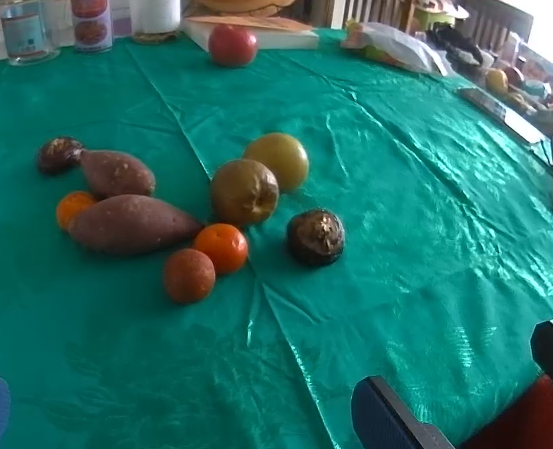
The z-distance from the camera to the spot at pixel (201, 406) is 19.2 centimetres.
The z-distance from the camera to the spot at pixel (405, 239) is 32.0 centimetres.
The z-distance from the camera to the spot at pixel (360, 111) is 48.8 centimetres.
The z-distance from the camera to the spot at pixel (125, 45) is 59.2 centimetres.
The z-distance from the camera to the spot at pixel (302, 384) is 21.2 centimetres.
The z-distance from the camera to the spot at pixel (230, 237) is 25.3 centimetres.
